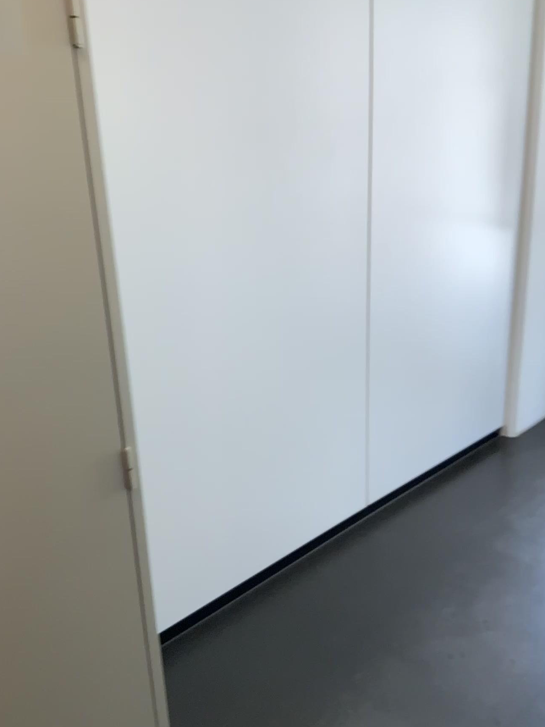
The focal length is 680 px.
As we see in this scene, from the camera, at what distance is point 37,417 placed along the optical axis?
1.18m

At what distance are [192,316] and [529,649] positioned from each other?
1.47 metres

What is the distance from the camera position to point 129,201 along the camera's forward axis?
1.76 metres

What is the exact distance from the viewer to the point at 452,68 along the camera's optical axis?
8.78 ft

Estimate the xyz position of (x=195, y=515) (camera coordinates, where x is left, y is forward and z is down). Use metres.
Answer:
(0.25, 2.21, 0.49)

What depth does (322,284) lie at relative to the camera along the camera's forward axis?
7.86 feet

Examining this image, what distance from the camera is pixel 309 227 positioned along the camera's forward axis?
7.53 feet

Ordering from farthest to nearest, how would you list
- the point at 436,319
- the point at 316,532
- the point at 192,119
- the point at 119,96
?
the point at 436,319, the point at 316,532, the point at 192,119, the point at 119,96

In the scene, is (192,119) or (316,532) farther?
(316,532)

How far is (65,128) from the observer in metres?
1.11

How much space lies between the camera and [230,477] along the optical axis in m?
2.28

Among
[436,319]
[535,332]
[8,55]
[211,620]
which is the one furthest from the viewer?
[535,332]

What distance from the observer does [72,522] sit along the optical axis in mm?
1281

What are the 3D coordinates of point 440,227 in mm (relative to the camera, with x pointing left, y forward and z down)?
(-699, 2846, -567)

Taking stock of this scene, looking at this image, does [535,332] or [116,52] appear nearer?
[116,52]

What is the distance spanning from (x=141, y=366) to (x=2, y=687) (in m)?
0.89

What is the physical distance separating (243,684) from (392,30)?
220 centimetres

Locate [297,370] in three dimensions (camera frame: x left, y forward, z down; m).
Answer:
(-0.09, 2.40, 0.02)

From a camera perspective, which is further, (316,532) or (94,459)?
(316,532)

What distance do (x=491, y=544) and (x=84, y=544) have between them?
1858 mm

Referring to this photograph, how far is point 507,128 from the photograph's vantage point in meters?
3.10

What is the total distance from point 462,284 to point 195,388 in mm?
1517

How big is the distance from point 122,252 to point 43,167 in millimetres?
678
